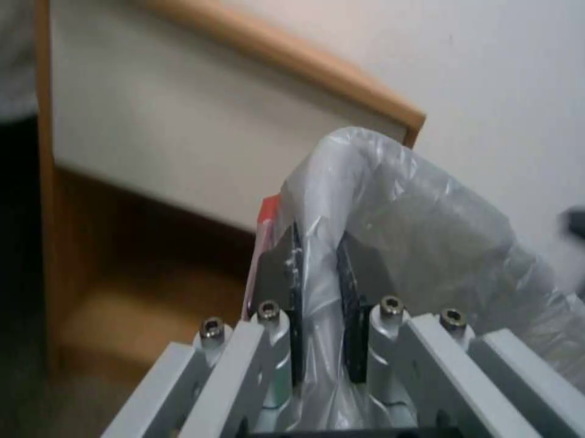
Operator: Is it more than 40 centimeters from the camera to the point at (395,27)? Return a boolean.
Robot: true
Operator: how far is the point at (195,166) from the point at (31,97) in real life
Robot: 21.6 centimeters
Operator: What is the depth value of the point at (44,29)?
Robot: 28.4 centimeters
Operator: What's the range from the camera to the point at (551,47)?
Robot: 62.4 centimeters
Operator: Along the viewing direction, how far away is the point at (31,97)?
Robot: 35.7 centimeters
Operator: Tell me if the point at (195,166) is nearer to the camera than 80 centimeters. Return a boolean.
Robot: true
Operator: Give the 3D distance separating the point at (431,27) and the point at (551,47).
Robot: 26.8 centimeters
Operator: Quick one: the point at (306,177) or the point at (431,27), which is farther out from the camera?
Robot: the point at (431,27)
